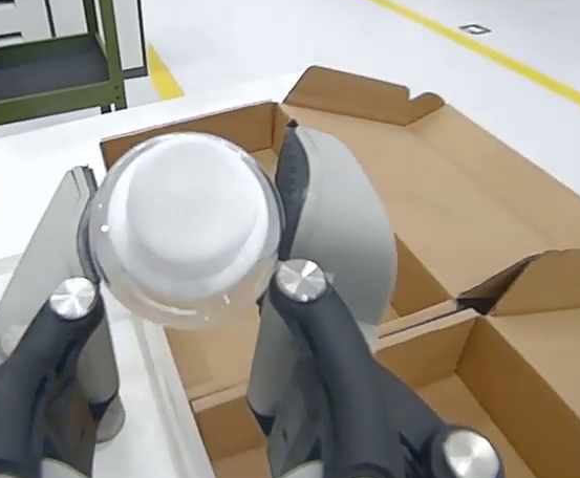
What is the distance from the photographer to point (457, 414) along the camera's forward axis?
402 millimetres

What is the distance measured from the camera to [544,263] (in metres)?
0.383

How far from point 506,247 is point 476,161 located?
0.174 m

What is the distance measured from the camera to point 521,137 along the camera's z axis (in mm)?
1841

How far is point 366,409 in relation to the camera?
76 millimetres

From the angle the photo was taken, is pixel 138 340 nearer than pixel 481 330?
No

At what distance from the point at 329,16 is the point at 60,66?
1.834 m

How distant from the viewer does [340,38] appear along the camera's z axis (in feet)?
7.960

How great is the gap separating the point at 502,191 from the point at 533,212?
41 millimetres

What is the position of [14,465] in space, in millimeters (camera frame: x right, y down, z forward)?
(-35, 29, 61)

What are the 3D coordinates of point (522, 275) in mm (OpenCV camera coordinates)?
(158, 24, 379)

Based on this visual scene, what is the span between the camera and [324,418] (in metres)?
0.077

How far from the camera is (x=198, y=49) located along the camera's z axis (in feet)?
7.449

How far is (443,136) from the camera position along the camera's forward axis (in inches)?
26.46

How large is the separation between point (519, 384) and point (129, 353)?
28.8cm

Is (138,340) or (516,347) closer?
(516,347)

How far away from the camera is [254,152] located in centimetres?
61.8

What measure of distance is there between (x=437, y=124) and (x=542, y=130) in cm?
139.9

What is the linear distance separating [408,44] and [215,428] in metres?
2.402

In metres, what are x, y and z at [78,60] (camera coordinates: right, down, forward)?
(-0.565, -0.467, 1.213)
